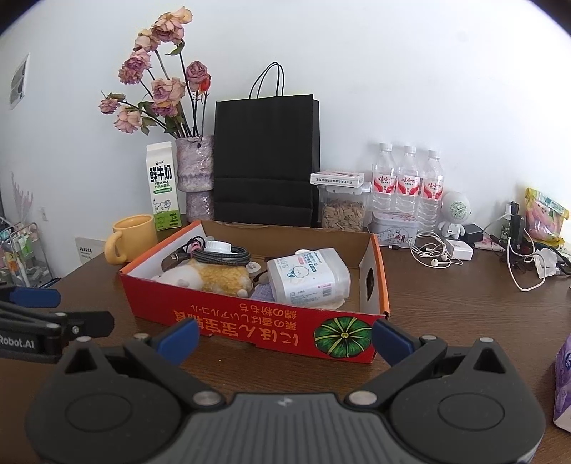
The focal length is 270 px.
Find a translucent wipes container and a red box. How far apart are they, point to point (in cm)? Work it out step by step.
Translucent wipes container: at (312, 277), depth ~ 27.8 cm
Red box: at (272, 326), depth ~ 26.6 cm
Gap in the image plane ~ 6.4 cm
Depth gap = 27.8 - 26.6 = 1.2 cm
Total distance = sqrt(gap in the image plane**2 + depth gap**2) = sqrt(6.4**2 + 1.2**2) = 6.5 cm
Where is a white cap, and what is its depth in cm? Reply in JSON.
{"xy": [213, 245], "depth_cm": 37.5}
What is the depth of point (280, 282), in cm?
27.6
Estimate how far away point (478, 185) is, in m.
0.555
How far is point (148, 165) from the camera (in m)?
0.579
